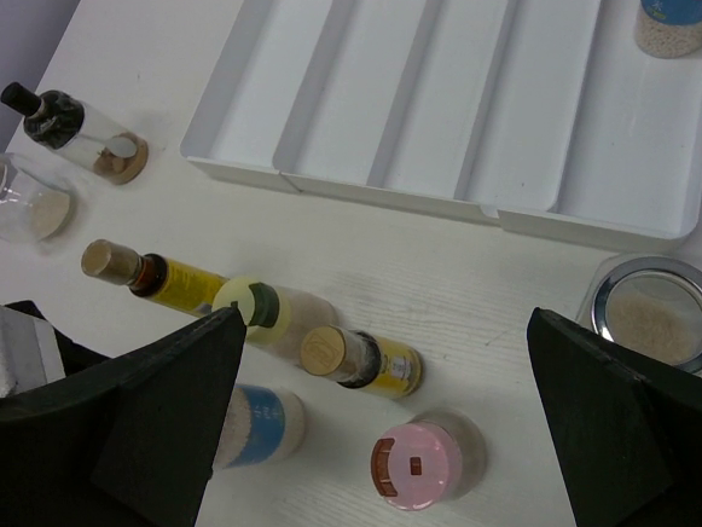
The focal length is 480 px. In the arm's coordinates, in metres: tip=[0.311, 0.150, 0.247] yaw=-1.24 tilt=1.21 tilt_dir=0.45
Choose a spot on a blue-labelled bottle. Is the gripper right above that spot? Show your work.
Blue-labelled bottle: at (683, 4)
Going straight down, the gripper lands at: (484, 378)
Offset right in the image ≈ 0.172 m
Offset up in the image ≈ 0.258 m
Image right, in the arm's axes = (cos(yaw), sin(yaw)) = (cos(-1.24), sin(-1.24)) = (0.325, -0.946)
Image up, in the arm's axes = (-sin(yaw), cos(yaw)) = (0.946, 0.325)
Move = offset right · image right + offset up · image up = 0.172 · (0.325, -0.946) + 0.258 · (0.946, 0.325) = (0.300, -0.079) m
Goal = tip + move = (0.311, 0.150) + (0.300, -0.079) = (0.611, 0.071) m
Distance to move = √(0.300² + (-0.079)²) = 0.310 m
Lined up (within 0.02 m)? 0.310 ≥ 0.02, so no
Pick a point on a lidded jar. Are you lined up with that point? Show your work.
Lidded jar: at (659, 313)
Going straight down, the gripper lands at: (484, 378)
Offset right in the image ≈ 0.129 m
Offset up in the image ≈ 0.041 m
Image right, in the arm's axes = (cos(yaw), sin(yaw)) = (cos(-1.24), sin(-1.24)) = (0.325, -0.946)
Image up, in the arm's axes = (-sin(yaw), cos(yaw)) = (0.946, 0.325)
Move = offset right · image right + offset up · image up = 0.129 · (0.325, -0.946) + 0.041 · (0.946, 0.325) = (0.081, -0.109) m
Goal = tip + move = (0.311, 0.150) + (0.081, -0.109) = (0.392, 0.041) m
Distance to move = √(0.081² + (-0.109)²) = 0.136 m
Lined up (within 0.02 m)? 0.136 ≥ 0.02, so no
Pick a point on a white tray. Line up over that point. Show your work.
White tray: at (364, 185)
Going straight down, the gripper lands at: (484, 378)
Offset right in the image ≈ -0.088 m
Offset up in the image ≈ 0.162 m
Image right, in the arm's axes = (cos(yaw), sin(yaw)) = (cos(-1.24), sin(-1.24)) = (0.325, -0.946)
Image up, in the arm's axes = (-sin(yaw), cos(yaw)) = (0.946, 0.325)
Move = offset right · image right + offset up · image up = -0.088 · (0.325, -0.946) + 0.162 · (0.946, 0.325) = (0.125, 0.136) m
Goal = tip + move = (0.311, 0.150) + (0.125, 0.136) = (0.436, 0.286) m
Distance to move = √(0.125² + 0.136²) = 0.185 m
Lined up before the move (within 0.02 m)? 0.185 ≥ 0.02, so no
